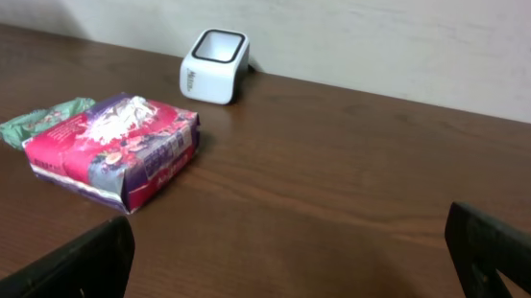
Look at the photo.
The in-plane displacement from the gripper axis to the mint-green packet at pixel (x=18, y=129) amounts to 29 cm to the left and 8 cm down.
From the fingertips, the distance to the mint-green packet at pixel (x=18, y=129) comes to 38 cm.
